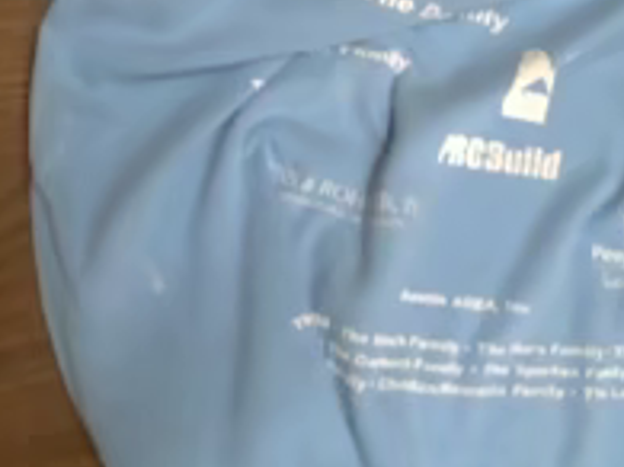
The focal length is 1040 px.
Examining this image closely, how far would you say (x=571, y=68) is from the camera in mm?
444

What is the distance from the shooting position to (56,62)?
0.409 meters

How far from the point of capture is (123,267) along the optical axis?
41.2 cm

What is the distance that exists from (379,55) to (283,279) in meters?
0.101

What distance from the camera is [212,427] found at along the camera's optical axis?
1.366 ft

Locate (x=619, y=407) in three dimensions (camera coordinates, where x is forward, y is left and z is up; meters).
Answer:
(0.444, -0.126, -0.071)

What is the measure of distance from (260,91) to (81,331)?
12.0cm

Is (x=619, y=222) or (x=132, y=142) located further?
(x=619, y=222)

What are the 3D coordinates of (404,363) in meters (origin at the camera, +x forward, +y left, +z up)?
(0.429, -0.037, -0.052)

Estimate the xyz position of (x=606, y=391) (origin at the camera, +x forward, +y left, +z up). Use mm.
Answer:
(443, -120, -65)

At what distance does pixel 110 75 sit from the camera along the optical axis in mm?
412

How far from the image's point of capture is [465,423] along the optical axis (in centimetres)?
43.3

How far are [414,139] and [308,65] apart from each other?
0.053m

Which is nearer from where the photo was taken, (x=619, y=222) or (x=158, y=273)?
(x=158, y=273)

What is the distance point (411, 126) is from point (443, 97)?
1.8 cm

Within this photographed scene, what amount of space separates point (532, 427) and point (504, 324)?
0.043 metres

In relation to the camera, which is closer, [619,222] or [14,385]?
[14,385]

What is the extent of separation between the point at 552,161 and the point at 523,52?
4.7cm

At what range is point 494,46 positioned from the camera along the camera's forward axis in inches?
17.26

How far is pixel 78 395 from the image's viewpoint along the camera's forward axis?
40.8cm

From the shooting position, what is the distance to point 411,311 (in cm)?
43.0
